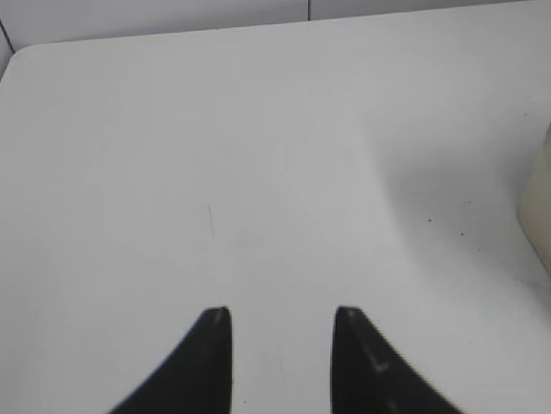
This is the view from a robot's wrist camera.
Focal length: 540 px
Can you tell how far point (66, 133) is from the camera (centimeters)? 57.0 cm.
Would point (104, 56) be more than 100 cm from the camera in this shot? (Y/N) N.
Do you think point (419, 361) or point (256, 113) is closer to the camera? Point (419, 361).
